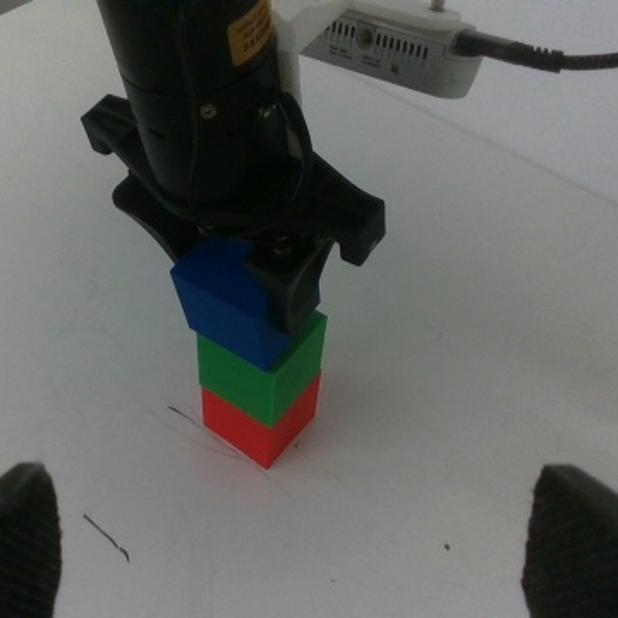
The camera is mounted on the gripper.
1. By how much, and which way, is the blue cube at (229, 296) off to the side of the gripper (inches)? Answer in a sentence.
With respect to the gripper tips, the lateral displacement of the blue cube at (229, 296) is 0.7 inches to the left.
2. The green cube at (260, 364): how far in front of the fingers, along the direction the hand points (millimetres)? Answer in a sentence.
The axial distance from the jaws to the green cube at (260, 364) is 240 millimetres.
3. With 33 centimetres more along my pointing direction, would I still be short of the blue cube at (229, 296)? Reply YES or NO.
NO
